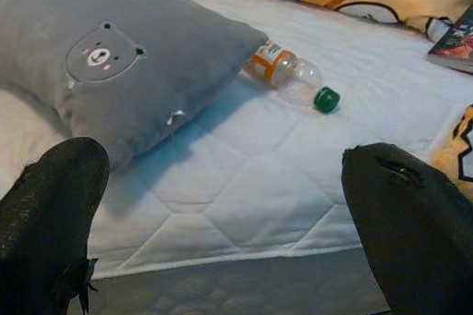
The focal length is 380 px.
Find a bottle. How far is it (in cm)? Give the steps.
Position in the image: (296, 78)
Opposite edges: (281, 97), (309, 62)
Size in pixels = √((309 − 281)² + (97 − 62)²) = 45 px
Real size ≈ 6.0 cm
Depth = focal length × real size / size in pixels = 380 × 6.0 / 45 = 50.7 cm
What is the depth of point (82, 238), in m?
0.086
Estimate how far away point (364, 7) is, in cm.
66.9
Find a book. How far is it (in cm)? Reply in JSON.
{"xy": [460, 50], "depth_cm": 54.4}
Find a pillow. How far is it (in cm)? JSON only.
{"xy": [126, 55], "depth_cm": 41.1}
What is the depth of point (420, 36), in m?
0.611
